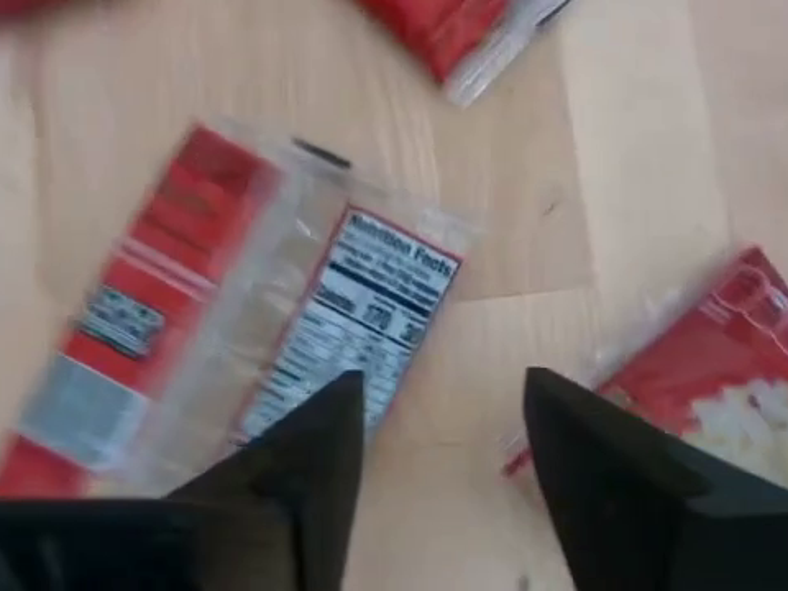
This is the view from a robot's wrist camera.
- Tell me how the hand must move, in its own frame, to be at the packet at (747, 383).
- right 9.5 centimetres / down 2.2 centimetres / forward 4.2 centimetres
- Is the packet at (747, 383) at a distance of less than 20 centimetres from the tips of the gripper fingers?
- yep
